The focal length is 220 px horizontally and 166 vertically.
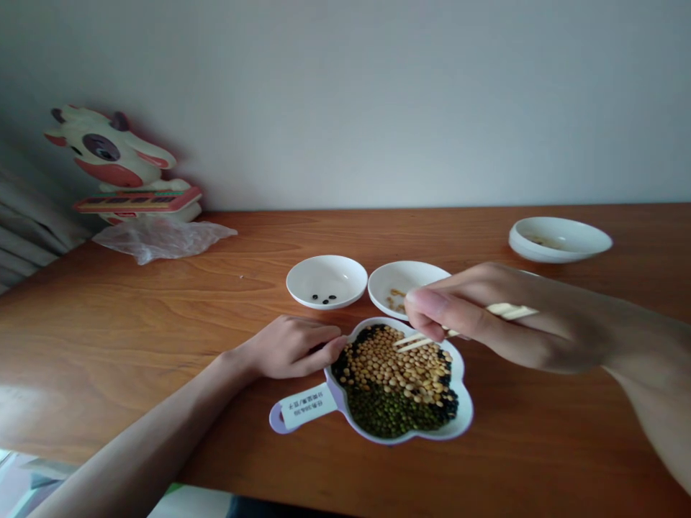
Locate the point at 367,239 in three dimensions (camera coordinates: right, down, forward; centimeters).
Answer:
(4.3, -5.3, 47.0)

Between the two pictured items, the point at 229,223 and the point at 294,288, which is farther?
the point at 229,223

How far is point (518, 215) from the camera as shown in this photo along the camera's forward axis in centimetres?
51.2

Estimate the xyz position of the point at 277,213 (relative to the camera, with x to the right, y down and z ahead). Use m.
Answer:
(-0.186, -0.165, 0.594)

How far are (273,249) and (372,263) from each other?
211 mm

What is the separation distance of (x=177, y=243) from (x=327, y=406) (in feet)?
1.581

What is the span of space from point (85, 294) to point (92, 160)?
1.181 ft

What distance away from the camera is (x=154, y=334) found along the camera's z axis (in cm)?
30.3

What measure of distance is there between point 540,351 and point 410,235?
381 millimetres

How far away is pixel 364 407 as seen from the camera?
0.222 m

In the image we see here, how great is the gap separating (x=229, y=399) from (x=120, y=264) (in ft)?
1.532

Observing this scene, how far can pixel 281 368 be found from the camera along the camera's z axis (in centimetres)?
22.8

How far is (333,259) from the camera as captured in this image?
1.130ft

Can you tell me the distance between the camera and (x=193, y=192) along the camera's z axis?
1.588ft

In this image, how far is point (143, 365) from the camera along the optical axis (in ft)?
0.882

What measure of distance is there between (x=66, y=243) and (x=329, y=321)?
2.249ft

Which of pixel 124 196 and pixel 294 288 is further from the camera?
pixel 124 196

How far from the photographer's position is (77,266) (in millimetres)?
443

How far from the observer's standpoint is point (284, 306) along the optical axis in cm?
34.0

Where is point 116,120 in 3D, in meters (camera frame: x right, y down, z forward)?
(-0.413, -0.333, 0.362)
